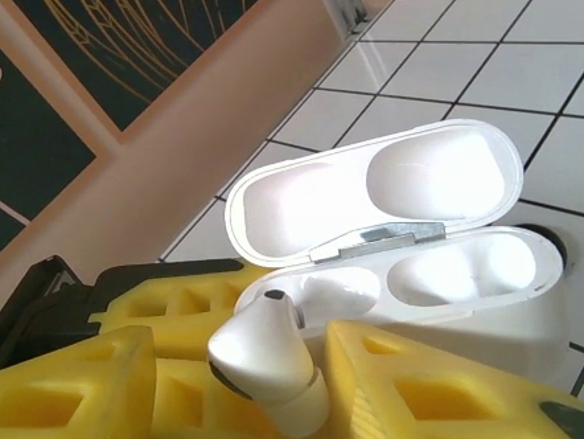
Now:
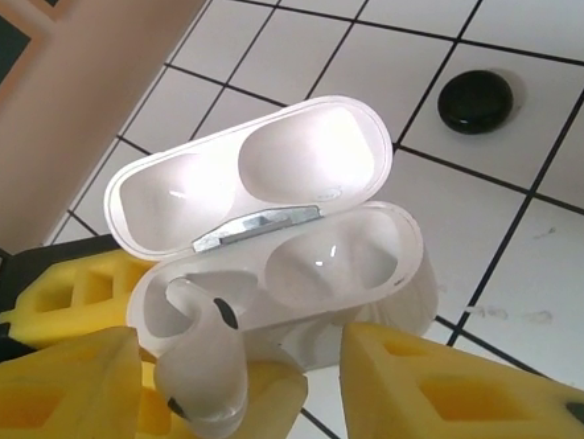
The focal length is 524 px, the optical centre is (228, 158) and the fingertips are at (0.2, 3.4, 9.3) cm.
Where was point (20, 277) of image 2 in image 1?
[113, 286]
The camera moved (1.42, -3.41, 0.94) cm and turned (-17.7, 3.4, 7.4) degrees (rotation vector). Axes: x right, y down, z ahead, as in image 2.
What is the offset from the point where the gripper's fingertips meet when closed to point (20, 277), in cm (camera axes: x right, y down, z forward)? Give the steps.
In image 1: (113, 286)
Lens distortion: small
Corrected for the turn = (113, 286) rotated by (17.7, -3.4, -7.4) degrees = (91, 138)
Shift in y = 138 - 277 = -139 px
Pixels from centre = 138 - 158 = -20 px
Depth = (focal length × move down - pixels from centre × move ahead) / shift = (524 × (-3.41) - (-20) × 0.94) / (-139) = (-1786.84 - (-18.8)) / (-139) = -1768.04 / (-139) = 12.7 cm
Right of the camera = (x - centre x) × depth / focal length = (20 - 228) × 12.7 / 524 = -5.0 cm
Down from the camera = (y - centre y) × depth / focal length = (277 - 158) × 12.7 / 524 = 2.9 cm
From the fingertips = (right, down, depth) - fingertips = (-5.0, 2.9, 12.7) - (0.2, 3.4, 9.3) = (-5.2, -0.5, 3.4) cm
Between the fingers? no
